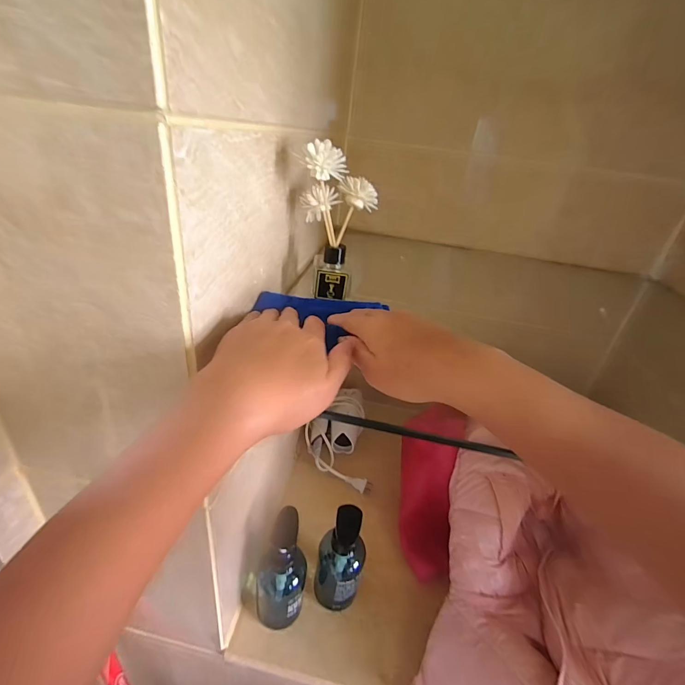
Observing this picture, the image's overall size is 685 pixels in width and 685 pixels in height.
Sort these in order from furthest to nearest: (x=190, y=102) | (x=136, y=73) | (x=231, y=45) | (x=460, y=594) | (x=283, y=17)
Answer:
(x=460, y=594)
(x=283, y=17)
(x=231, y=45)
(x=190, y=102)
(x=136, y=73)

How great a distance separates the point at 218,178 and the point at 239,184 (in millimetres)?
31

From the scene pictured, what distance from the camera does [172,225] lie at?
191 mm

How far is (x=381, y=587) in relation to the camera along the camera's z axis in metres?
0.539

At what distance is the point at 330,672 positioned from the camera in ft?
1.517

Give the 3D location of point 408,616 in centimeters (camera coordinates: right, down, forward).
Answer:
(9.2, 38.2, 50.9)

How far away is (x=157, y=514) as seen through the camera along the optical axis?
0.616 ft

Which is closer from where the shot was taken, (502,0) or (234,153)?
(234,153)

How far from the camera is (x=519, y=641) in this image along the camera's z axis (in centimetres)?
43.2

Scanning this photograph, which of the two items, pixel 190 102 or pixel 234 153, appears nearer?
pixel 190 102

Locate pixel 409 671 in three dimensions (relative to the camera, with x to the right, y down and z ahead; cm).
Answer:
(8.5, 41.8, 46.7)

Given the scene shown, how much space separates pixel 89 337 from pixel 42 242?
6.6 cm

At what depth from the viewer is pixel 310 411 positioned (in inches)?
8.60

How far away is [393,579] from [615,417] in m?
0.486

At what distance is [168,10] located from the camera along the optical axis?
150mm

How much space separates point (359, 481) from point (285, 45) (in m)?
0.633

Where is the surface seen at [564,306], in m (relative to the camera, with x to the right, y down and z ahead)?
(0.420, -0.069, 0.678)

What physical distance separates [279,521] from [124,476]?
0.990 ft

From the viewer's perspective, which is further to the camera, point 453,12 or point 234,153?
point 453,12

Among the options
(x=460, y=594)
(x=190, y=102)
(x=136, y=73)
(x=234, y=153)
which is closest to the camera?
(x=136, y=73)

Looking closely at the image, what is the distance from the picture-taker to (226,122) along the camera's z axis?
0.217 meters

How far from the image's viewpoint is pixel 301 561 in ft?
1.527

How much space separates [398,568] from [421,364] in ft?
1.558
